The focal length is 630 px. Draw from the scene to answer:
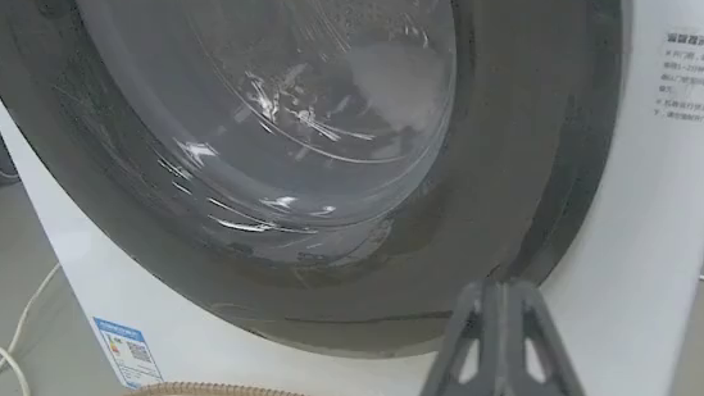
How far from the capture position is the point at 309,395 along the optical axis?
623mm

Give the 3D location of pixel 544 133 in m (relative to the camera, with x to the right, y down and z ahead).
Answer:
(0.097, -0.033, 0.315)

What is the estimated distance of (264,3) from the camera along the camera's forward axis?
471 millimetres

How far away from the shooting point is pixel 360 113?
1.539 ft

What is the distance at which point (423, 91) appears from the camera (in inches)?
17.05

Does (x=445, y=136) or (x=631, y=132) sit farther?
(x=445, y=136)

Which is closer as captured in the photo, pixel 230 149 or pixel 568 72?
pixel 568 72

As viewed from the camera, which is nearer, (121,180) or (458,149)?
(458,149)

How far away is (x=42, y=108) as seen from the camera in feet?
1.798

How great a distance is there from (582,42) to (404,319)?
232mm

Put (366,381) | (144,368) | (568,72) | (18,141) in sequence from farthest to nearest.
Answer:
(144,368) > (18,141) > (366,381) > (568,72)

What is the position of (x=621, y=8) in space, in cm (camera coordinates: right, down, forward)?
(12.1, -8.8, 27.8)

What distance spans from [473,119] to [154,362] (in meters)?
0.527

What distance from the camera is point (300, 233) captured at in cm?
48.1

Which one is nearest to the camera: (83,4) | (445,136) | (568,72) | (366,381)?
(568,72)

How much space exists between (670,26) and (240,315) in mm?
388

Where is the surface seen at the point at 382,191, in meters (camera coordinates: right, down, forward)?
(0.022, -0.004, 0.463)

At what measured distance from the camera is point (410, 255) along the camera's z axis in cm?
41.2

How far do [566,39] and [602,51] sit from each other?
0.018 meters

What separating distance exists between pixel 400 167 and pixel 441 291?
3.84 inches

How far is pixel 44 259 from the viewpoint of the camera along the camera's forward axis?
114.9cm

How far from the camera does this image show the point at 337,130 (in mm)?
486

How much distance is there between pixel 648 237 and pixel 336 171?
0.782 ft
